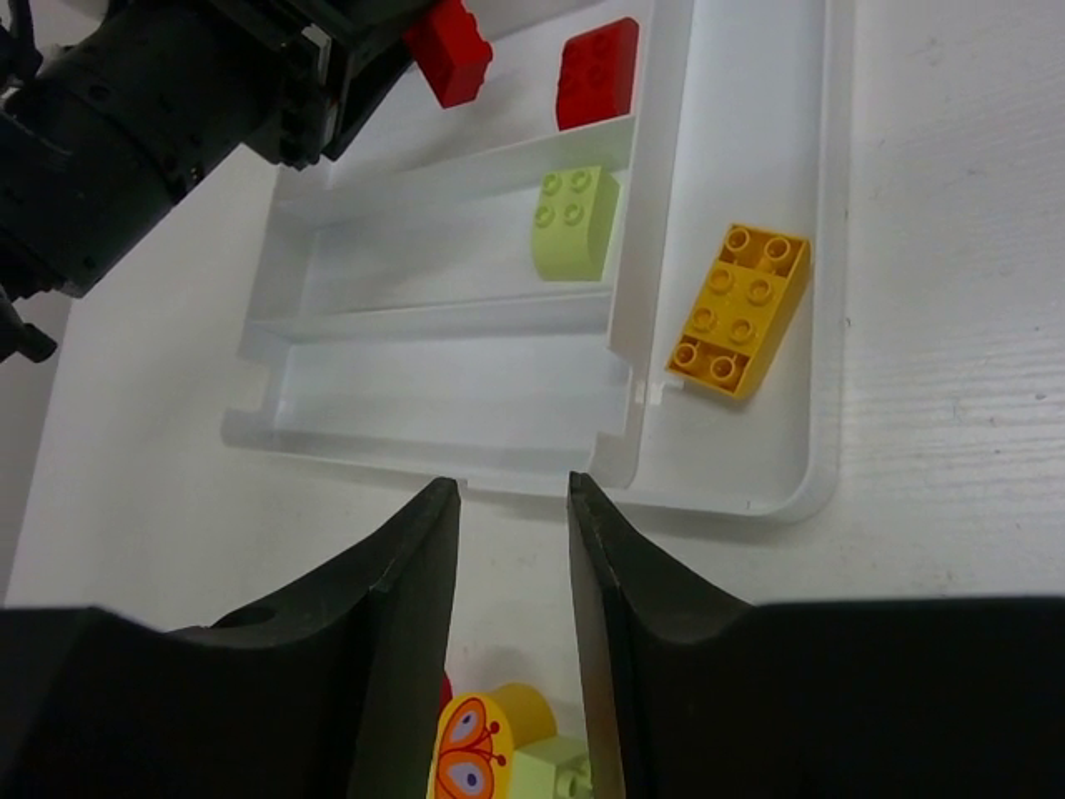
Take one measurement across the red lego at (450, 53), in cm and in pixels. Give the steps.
Real span ~ 2.9 cm
Opposite edges: (422, 69), (480, 37)
Span in the image = sqrt((480 - 422)**2 + (69 - 37)**2) = 66 px
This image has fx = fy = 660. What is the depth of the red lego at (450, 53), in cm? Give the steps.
Depth = focal length * real span / span in the image = 660 * 2.9 / 66 = 29.0 cm
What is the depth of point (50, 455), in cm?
61.2
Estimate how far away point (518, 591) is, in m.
0.297
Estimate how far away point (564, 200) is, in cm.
30.0
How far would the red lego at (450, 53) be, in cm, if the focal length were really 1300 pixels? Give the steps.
Depth = focal length * real span / span in the image = 1300 * 2.9 / 66 = 57.1 cm
